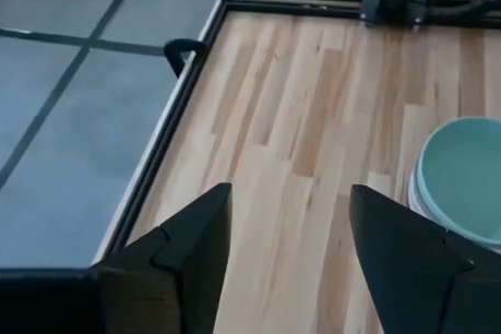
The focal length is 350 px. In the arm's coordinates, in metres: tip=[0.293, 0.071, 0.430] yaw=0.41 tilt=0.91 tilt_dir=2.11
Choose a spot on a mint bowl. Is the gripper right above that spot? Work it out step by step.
Mint bowl: at (492, 180)
Spot straight below the gripper: (327, 322)
Error right in the image: about 0.222 m
Error up in the image: about 0.148 m
Image right, in the arm's axes = (cos(yaw), sin(yaw)) = (cos(0.41), sin(0.41)) = (0.917, 0.399)
Image up, in the arm's axes = (-sin(yaw), cos(yaw)) = (-0.399, 0.917)
Move = error right * image right + error up * image up = 0.222 * (0.917, 0.399) + 0.148 * (-0.399, 0.917) = (0.145, 0.224) m
Target = tip + move = (0.293, 0.071) + (0.145, 0.224) = (0.438, 0.295) m
Distance to move = sqrt(0.145^2 + 0.224^2) = 0.267 m
Lined up (within 0.02 m)? 0.267 >= 0.02, so no
